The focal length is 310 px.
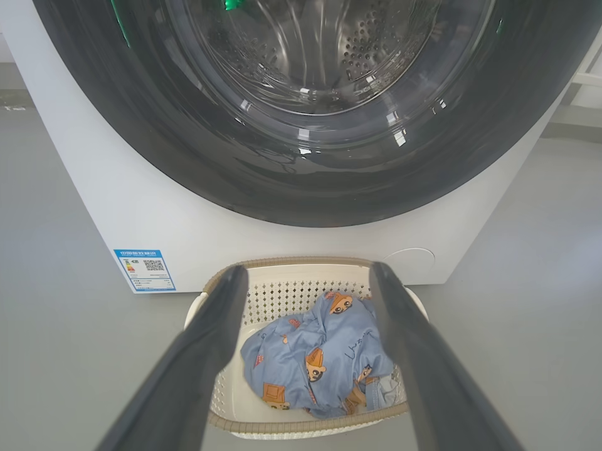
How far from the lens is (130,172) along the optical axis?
36.3 centimetres

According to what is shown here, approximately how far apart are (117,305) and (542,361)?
723 mm

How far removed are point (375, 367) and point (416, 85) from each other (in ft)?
1.112

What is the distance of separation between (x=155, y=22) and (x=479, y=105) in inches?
12.31

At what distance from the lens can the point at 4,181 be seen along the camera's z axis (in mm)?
741

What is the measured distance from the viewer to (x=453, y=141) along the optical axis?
1.074 ft

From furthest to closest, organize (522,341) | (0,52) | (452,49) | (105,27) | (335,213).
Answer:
(0,52), (522,341), (335,213), (452,49), (105,27)

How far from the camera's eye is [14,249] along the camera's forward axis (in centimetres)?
59.9

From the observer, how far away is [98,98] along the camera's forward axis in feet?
0.906

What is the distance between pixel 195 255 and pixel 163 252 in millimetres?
44

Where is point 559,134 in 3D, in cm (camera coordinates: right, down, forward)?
(105.3, -36.9, 118.0)

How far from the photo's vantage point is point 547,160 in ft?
3.412

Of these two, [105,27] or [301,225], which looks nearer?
[105,27]

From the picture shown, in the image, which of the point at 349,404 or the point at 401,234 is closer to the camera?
the point at 349,404

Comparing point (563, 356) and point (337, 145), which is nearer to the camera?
point (337, 145)

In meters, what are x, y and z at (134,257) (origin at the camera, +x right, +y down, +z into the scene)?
(-0.242, 0.047, 0.463)

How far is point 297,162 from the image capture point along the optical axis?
0.351m

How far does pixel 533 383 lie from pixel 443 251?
253 millimetres

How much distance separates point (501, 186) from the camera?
1.382 feet

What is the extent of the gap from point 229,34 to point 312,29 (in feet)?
0.279

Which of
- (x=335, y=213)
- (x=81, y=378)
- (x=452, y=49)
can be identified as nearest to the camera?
(x=452, y=49)

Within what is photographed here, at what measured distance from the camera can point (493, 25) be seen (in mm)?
262

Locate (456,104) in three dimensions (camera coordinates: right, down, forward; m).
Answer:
(0.162, -0.127, 0.312)
